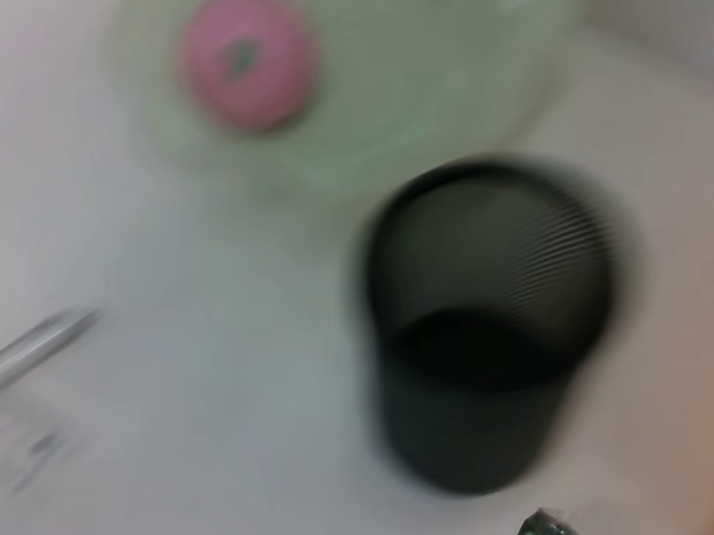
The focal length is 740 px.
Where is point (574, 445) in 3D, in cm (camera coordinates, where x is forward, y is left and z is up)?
(29.8, -8.6, -7.1)

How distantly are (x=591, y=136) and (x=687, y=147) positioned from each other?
0.045 meters

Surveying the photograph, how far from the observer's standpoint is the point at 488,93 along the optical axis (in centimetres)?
38.7

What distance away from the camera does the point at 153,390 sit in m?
0.324

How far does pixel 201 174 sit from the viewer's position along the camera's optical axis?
38.2cm

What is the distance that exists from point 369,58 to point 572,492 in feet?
0.802

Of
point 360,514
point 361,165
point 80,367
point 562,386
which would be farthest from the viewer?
point 361,165

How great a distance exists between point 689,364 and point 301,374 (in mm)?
162

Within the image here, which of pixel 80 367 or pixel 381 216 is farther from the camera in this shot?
pixel 80 367

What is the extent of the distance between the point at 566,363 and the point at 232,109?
0.213 meters

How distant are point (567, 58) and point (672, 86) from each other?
5.4cm

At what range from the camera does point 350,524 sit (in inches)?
11.38

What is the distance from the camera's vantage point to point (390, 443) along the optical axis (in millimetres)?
299

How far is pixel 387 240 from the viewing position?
237 millimetres

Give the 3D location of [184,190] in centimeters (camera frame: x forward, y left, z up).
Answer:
(37.8, 8.7, 3.9)

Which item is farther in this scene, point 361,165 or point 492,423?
point 361,165

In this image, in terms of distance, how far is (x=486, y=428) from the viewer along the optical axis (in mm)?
230

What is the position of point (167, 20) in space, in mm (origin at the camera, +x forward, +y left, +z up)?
(377, 95, 124)

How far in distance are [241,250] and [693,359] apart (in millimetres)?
205

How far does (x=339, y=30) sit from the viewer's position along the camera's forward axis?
41.7cm

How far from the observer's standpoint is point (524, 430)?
235 mm

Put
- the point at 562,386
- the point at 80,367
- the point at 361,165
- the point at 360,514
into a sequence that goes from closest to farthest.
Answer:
1. the point at 562,386
2. the point at 360,514
3. the point at 80,367
4. the point at 361,165

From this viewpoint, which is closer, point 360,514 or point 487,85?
point 360,514
